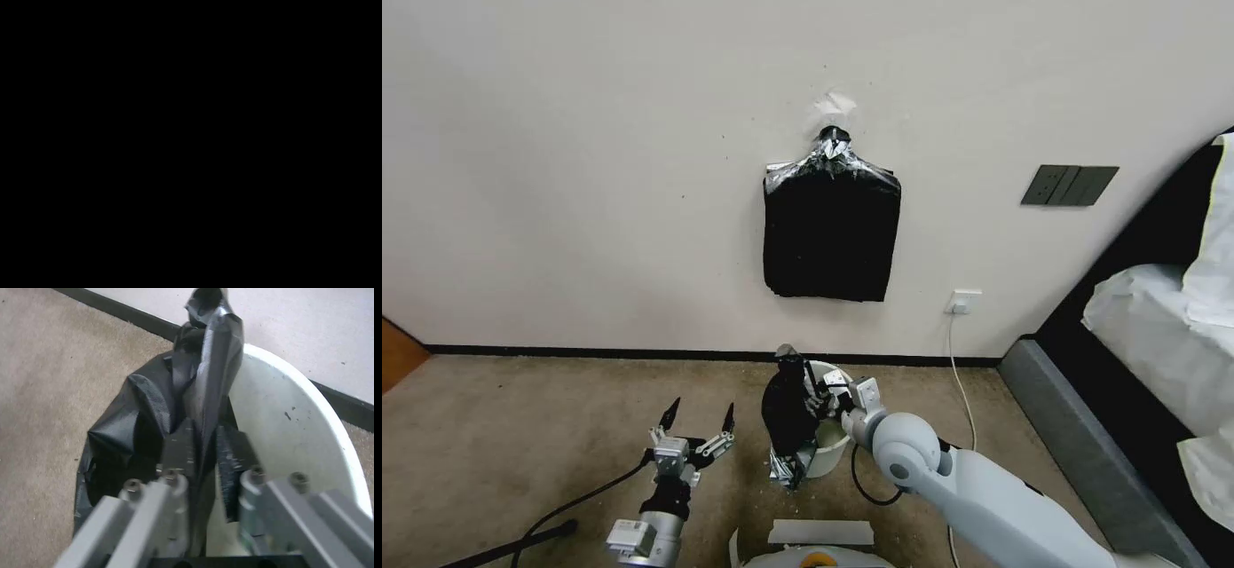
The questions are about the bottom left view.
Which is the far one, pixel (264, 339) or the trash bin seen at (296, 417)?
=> Pixel (264, 339)
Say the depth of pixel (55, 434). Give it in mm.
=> About 566 mm
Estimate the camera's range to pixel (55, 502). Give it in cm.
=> About 48.9 cm
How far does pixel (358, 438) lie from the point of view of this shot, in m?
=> About 0.455 m
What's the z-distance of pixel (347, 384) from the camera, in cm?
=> About 41.5 cm
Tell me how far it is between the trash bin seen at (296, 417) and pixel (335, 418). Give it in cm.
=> About 4.1 cm
